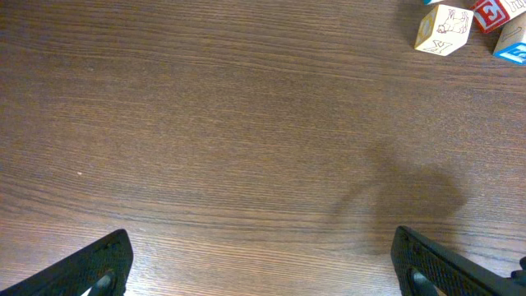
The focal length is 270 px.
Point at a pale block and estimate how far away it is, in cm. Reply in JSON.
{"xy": [442, 36], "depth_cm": 23.3}
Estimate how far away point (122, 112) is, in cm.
27.3
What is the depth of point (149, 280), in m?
0.263
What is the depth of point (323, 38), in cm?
26.8
